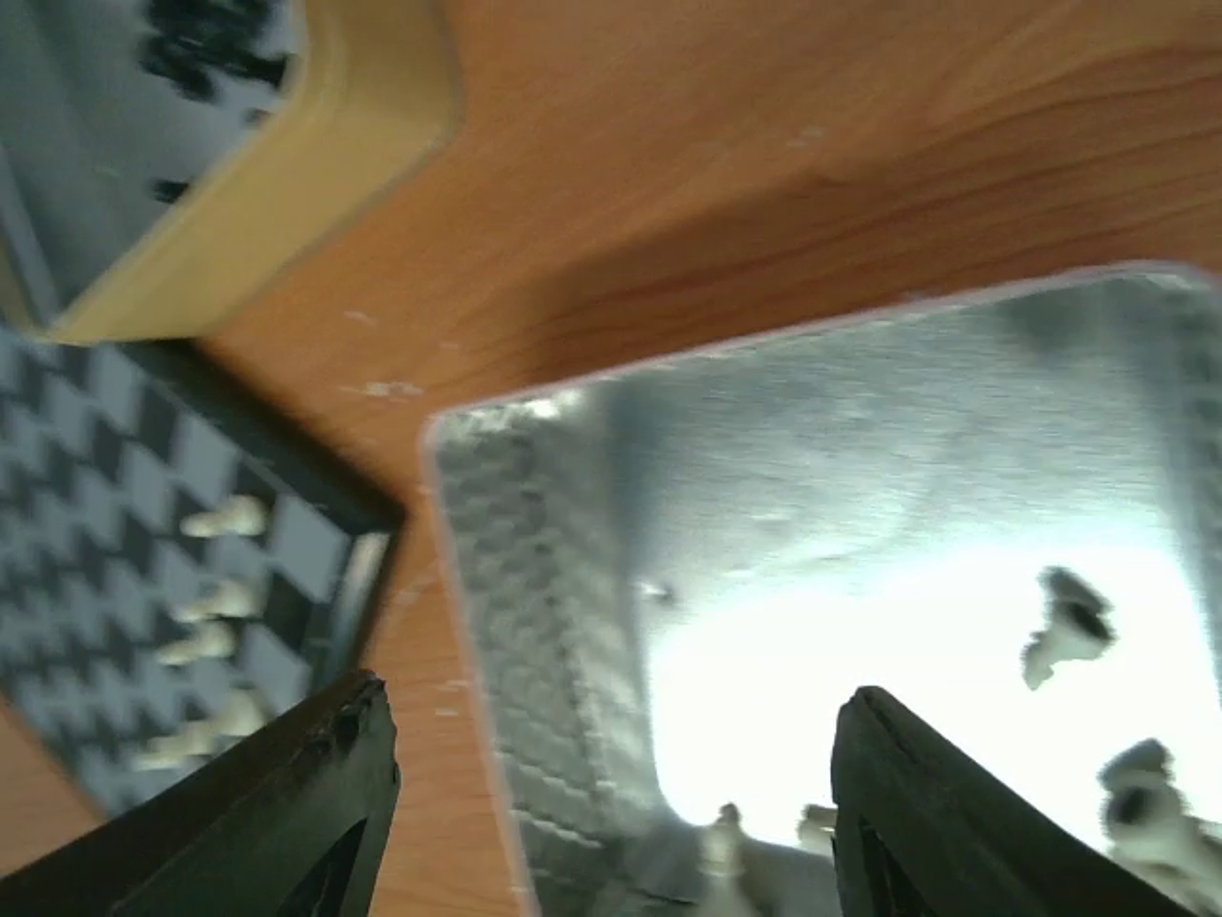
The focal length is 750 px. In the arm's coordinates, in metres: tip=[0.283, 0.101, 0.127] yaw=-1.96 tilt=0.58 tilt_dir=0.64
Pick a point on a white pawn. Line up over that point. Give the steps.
White pawn: pixel (243, 516)
Where the gripper would land: (840, 503)
Offset right in the image ≈ -0.215 m
Offset up in the image ≈ -0.026 m
Image right, in the arm's axes = (cos(yaw), sin(yaw)) = (cos(-1.96), sin(-1.96)) = (-0.379, -0.925)
Image up, in the arm's axes = (-sin(yaw), cos(yaw)) = (0.925, -0.379)
Move = offset right × image right + offset up × image up = -0.215 × (-0.379, -0.925) + (-0.026) × (0.925, -0.379) = (0.057, 0.209) m
New position = tip + move = (0.283, 0.101) + (0.057, 0.209) = (0.340, 0.310) m
Distance to move = √(0.057² + 0.209²) = 0.217 m
Lined up before the move (within 0.02 m)? 0.217 ≥ 0.02, so no
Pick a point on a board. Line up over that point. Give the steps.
Board: pixel (134, 438)
Where the gripper would land: (840, 503)
Offset right in the image ≈ -0.295 m
Offset up in the image ≈ -0.002 m
Image right, in the arm's axes = (cos(yaw), sin(yaw)) = (cos(-1.96), sin(-1.96)) = (-0.379, -0.925)
Image up, in the arm's axes = (-sin(yaw), cos(yaw)) = (0.925, -0.379)
Move = offset right × image right + offset up × image up = -0.295 × (-0.379, -0.925) + (-0.002) × (0.925, -0.379) = (0.110, 0.274) m
New position = tip + move = (0.283, 0.101) + (0.110, 0.274) = (0.393, 0.375) m
Distance to move = √(0.110² + 0.274²) = 0.295 m
Lined up before the move (within 0.02 m)? 0.295 ≥ 0.02, so no
